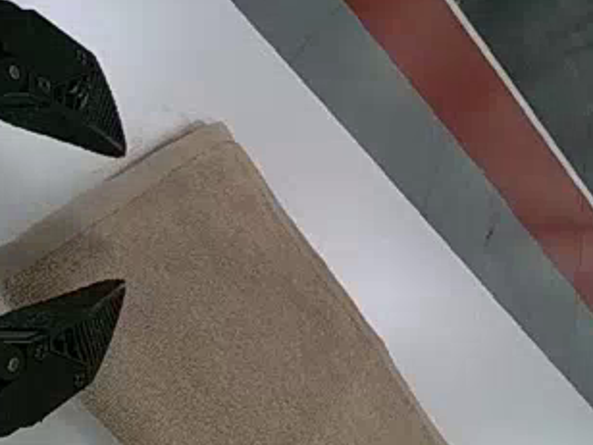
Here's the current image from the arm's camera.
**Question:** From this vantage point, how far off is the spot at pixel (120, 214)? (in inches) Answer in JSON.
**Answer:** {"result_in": 9.6}

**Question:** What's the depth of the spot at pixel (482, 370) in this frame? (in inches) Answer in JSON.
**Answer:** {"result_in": 16.1}

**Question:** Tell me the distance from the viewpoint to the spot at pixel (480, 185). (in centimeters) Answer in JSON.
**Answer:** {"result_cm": 212.1}

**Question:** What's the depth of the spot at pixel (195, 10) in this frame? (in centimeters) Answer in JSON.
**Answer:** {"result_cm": 30.8}

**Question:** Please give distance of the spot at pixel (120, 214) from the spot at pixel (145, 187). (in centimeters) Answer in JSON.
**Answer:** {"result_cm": 2.3}

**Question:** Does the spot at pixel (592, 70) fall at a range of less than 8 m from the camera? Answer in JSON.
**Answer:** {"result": true}

